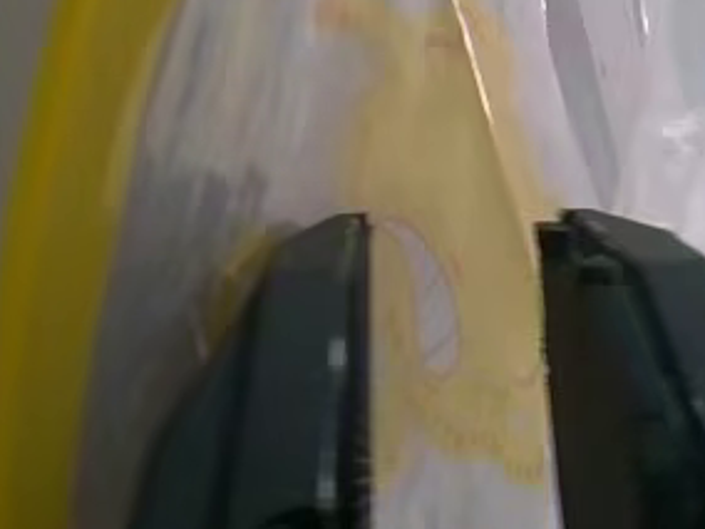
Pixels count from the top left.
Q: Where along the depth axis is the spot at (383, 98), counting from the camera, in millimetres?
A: It's about 120mm away.
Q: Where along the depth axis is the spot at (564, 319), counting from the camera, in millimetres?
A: It's about 85mm away.
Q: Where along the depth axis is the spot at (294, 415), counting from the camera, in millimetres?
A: It's about 68mm away.
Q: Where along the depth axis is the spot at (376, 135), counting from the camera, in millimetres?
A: It's about 118mm away.
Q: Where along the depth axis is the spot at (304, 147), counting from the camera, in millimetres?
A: It's about 104mm away.
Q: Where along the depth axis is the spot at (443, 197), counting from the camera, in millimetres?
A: It's about 130mm away.
